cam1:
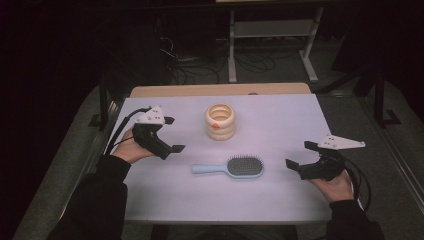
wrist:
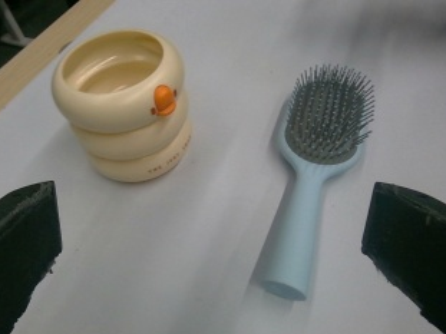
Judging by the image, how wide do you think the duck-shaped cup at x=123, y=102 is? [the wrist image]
3.8 inches
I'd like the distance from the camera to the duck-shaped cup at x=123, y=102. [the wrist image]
8.2 inches
